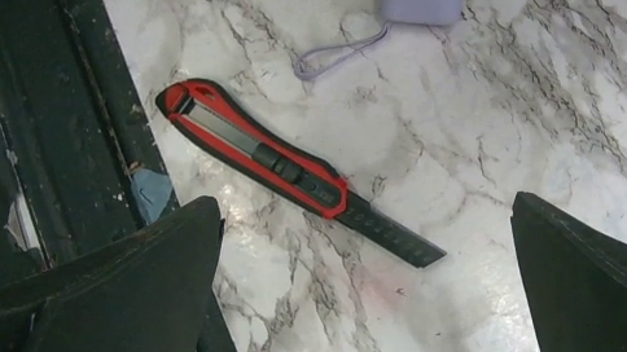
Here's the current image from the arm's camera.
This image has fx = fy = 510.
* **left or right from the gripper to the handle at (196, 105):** Left.
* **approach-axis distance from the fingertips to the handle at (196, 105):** 15.0cm.
